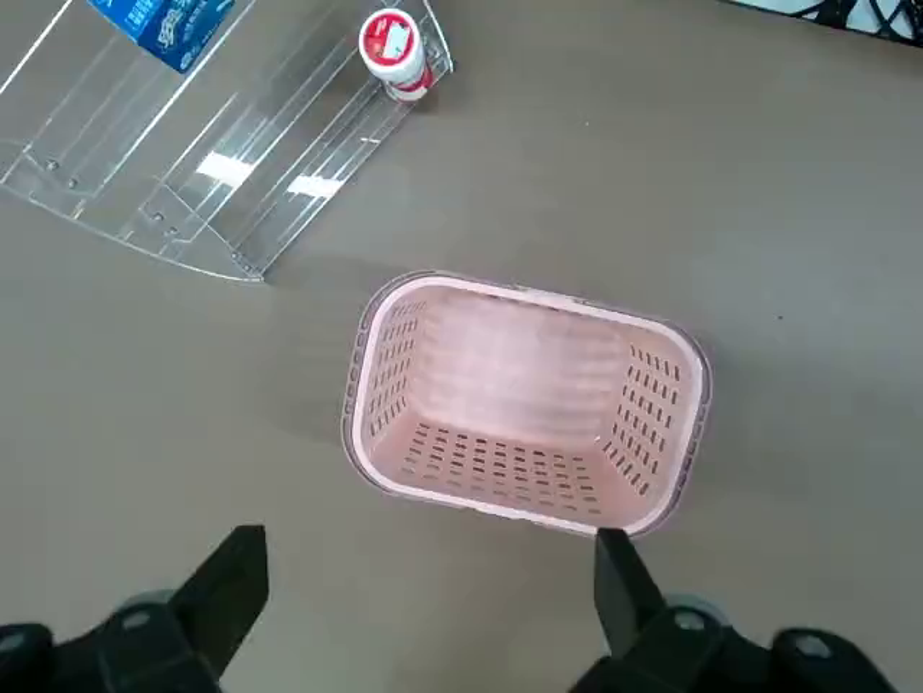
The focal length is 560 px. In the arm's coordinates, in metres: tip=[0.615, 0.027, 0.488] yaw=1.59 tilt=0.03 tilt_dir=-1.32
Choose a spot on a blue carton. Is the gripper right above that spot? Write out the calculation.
Blue carton: pixel (175, 29)
Where the gripper would land: (474, 342)
Offset right in the picture ≈ -0.199 m
Offset up in the picture ≈ 0.244 m
Picture right, in the arm's axes = (cos(yaw), sin(yaw)) = (cos(1.59), sin(1.59)) = (-0.019, 1.000)
Picture up, in the arm's axes = (-sin(yaw), cos(yaw)) = (-1.000, -0.019)
Move = offset right × picture right + offset up × picture up = -0.199 × (-0.019, 1.000) + 0.244 × (-1.000, -0.019) = (-0.240, -0.204) m
New position = tip + move = (0.615, 0.027) + (-0.240, -0.204) = (0.375, -0.177) m
Distance to move = √((-0.240)² + (-0.204)²) = 0.315 m
Lined up (within 0.02 m)? 0.315 ≥ 0.02, so no
